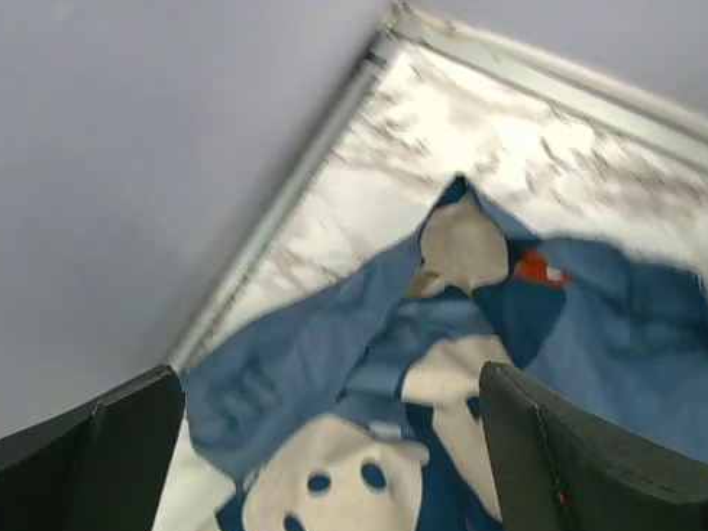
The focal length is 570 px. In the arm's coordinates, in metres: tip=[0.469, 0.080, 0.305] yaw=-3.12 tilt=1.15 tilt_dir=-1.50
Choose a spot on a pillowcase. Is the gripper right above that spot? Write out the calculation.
Pillowcase: at (367, 486)
Where the gripper would land: (385, 424)
Offset right in the picture ≈ -0.010 m
Offset up in the picture ≈ -0.036 m
Picture right, in the arm's axes = (cos(yaw), sin(yaw)) = (cos(-3.12), sin(-3.12)) = (-1.000, -0.022)
Picture up, in the arm's axes = (-sin(yaw), cos(yaw)) = (0.022, -1.000)
Move = offset right × picture right + offset up × picture up = -0.010 × (-1.000, -0.022) + (-0.036) × (0.022, -1.000) = (0.009, 0.036) m
Goal = tip + move = (0.469, 0.080) + (0.009, 0.036) = (0.478, 0.116) m
Distance to move = √(0.009² + 0.036²) = 0.037 m
Lined up (within 0.02 m)? 0.037 ≥ 0.02, so no
